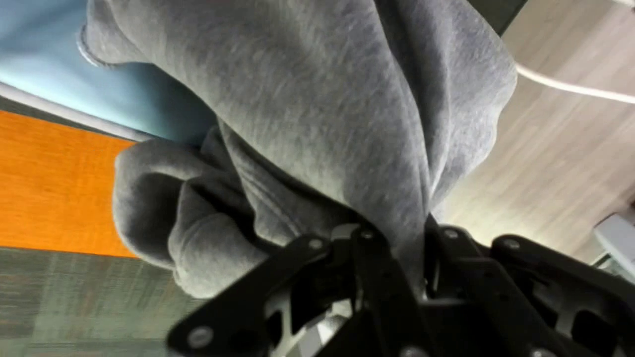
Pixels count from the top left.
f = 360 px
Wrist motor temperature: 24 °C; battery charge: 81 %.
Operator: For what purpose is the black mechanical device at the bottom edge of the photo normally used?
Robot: It is a gripper, which is normally used for grasping and moving objects.
Operator: Please tell me the depth of the point at <403, 252> as seen from the camera. [mm]
Robot: 130 mm
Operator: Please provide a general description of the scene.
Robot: A black gripper at the bottom of the view is at a bunched piece of grey fabric. Light blue material, an orange strip and a grey-green textured surface are visible on the left. On the right, a white cable lies across a pale surface with a wood-like grain.
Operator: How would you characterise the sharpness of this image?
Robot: Somewhat soft and slightly blurred.
Operator: Range to the point at <184, 129>, in mm?
Robot: 240 mm
Operator: Report the depth value at the point near <307, 109>. [mm]
Robot: 135 mm
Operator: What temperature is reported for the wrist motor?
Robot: The wrist motor temperature is reported as 24 °C.
Operator: Report the depth value at the point at <39, 37>. [mm]
Robot: 223 mm
